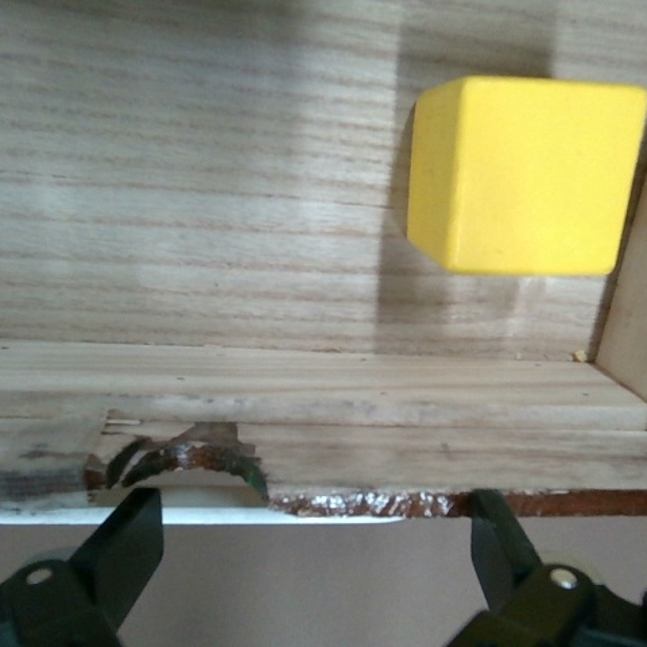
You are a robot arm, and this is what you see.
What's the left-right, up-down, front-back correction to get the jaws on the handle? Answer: That's 3.6 cm left, 1.1 cm up and 1.6 cm back.
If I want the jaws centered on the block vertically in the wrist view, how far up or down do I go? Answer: Moving 10.4 cm up aligns it.
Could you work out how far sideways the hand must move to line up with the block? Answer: From here, 5.6 cm right.
